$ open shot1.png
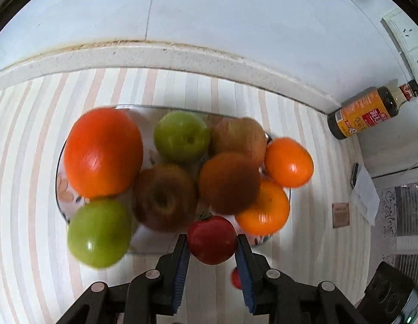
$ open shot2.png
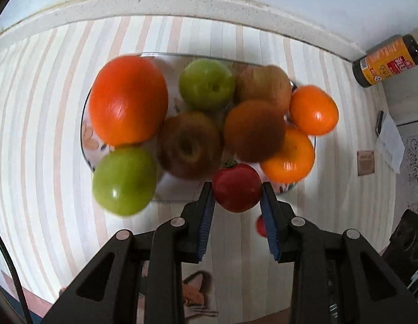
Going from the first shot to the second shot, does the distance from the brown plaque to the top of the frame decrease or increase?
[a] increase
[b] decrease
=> [b]
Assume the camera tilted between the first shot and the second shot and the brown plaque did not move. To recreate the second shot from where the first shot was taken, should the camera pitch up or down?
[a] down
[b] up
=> [a]
